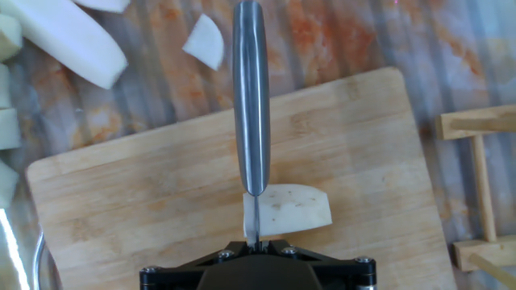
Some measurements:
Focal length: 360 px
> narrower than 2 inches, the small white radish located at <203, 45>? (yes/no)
yes
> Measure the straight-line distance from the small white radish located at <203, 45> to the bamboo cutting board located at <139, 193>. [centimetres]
The distance from the small white radish located at <203, 45> to the bamboo cutting board located at <139, 193> is 14.1 centimetres.
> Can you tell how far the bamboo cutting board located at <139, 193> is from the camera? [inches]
The bamboo cutting board located at <139, 193> has a depth from the camera of 12.4 inches.
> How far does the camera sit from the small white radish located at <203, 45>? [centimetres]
Relative to the camera, the small white radish located at <203, 45> sits at a depth of 32.1 centimetres.
